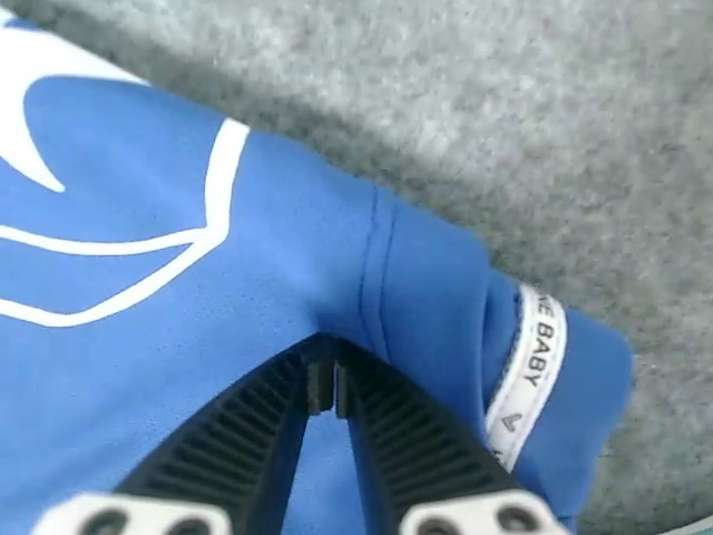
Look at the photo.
Guess how far the spot at pixel x=91, y=204 is from the lens.
around 10 cm
which of the spot at pixel x=140, y=385 and the spot at pixel x=222, y=488 does the camera see from farther away
the spot at pixel x=140, y=385
Find the distance between the spot at pixel x=605, y=373 and the camera.
around 11 cm
Estimate the true distance between the spot at pixel x=417, y=113 and the spot at pixel x=91, y=204.
around 7 cm
Give me the depth of the spot at pixel x=670, y=254.
around 12 cm
